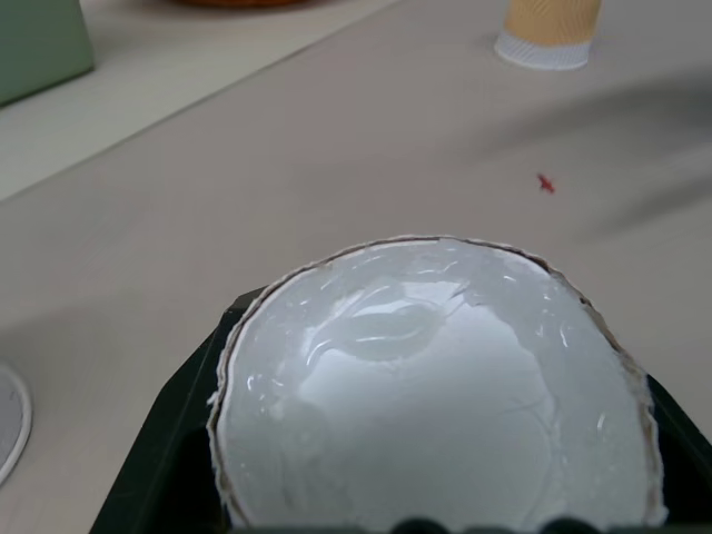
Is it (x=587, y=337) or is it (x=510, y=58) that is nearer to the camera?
(x=587, y=337)

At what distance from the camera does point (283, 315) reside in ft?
0.238

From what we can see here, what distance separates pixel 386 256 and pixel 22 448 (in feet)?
0.457

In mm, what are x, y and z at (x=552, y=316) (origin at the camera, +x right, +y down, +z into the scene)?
(32, 8, 71)

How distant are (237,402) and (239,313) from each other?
16 millimetres

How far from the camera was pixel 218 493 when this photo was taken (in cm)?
6.1

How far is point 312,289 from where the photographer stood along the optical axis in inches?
2.94

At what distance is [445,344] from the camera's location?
0.073 m

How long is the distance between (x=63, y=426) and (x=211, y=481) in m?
0.112

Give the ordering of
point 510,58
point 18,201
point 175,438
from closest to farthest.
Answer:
1. point 175,438
2. point 18,201
3. point 510,58

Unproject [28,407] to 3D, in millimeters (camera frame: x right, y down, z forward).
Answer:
(-109, 47, 145)

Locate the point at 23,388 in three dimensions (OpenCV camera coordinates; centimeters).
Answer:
(-11.3, 4.1, 14.9)

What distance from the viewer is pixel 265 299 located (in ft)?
0.238

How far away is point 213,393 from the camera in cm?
6.5

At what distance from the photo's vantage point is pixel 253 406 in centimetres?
6.5

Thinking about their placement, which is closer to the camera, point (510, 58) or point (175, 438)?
point (175, 438)

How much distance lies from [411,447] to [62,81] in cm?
36.7

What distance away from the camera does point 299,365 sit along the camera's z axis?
0.232 feet

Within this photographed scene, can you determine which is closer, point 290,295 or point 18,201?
point 290,295

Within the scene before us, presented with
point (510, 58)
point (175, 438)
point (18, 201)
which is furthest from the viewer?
point (510, 58)

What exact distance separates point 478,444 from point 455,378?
1.0cm

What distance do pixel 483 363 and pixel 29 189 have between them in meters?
0.256

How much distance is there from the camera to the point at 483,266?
0.247ft
